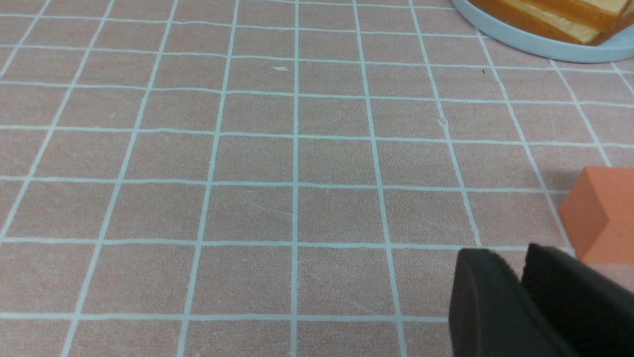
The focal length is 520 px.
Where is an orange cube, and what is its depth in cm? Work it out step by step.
Position in the image: (617, 212)
Edge pixels: (616, 167), (616, 263)
Size in pixels = 263 − 167 = 96 px
True size ≈ 4.7 cm
Distance = focal length × true size / size in pixels = 520 × 4.7 / 96 = 25.5 cm
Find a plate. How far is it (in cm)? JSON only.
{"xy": [629, 44], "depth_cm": 39.7}
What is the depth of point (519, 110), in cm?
34.4
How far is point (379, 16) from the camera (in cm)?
41.0
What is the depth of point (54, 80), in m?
0.322
